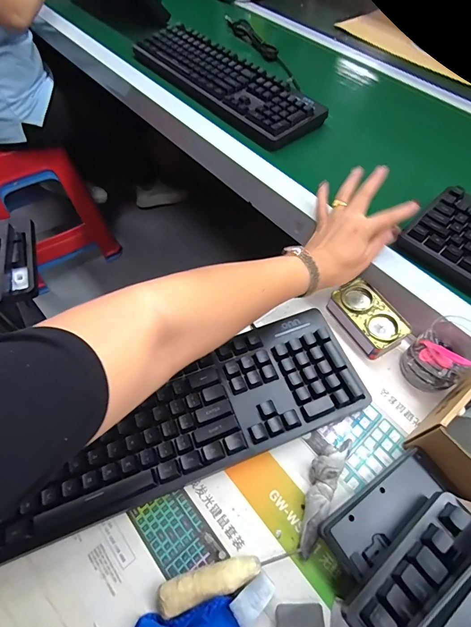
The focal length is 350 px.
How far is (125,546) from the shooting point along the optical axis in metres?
0.340

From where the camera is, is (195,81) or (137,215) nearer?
(195,81)

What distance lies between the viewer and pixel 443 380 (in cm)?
40.4

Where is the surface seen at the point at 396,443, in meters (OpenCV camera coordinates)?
(0.181, 0.147, 0.398)

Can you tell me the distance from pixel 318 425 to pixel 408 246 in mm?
263

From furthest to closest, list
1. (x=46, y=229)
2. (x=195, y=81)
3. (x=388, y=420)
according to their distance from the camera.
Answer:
(x=46, y=229), (x=195, y=81), (x=388, y=420)

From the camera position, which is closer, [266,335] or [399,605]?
[399,605]

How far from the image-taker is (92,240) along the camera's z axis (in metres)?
1.375

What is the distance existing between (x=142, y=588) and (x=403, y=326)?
398mm

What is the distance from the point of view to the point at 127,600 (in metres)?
0.319

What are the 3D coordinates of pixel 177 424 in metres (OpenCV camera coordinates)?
(-0.062, 0.118, 0.375)

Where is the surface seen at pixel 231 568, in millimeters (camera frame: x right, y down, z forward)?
(-3, 229, 317)

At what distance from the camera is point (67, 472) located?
347 mm

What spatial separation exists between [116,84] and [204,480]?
3.674ft

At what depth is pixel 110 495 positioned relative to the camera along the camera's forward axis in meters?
0.341

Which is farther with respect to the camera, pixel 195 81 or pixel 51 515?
pixel 195 81

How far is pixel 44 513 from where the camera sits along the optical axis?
32.9 centimetres

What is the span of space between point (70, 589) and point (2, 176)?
1093mm

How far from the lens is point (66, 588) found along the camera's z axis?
32.6 centimetres

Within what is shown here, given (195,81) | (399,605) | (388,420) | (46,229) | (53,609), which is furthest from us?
(46,229)

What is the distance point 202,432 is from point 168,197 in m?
1.467

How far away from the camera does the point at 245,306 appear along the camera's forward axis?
0.341 meters

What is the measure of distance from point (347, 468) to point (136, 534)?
0.744 feet
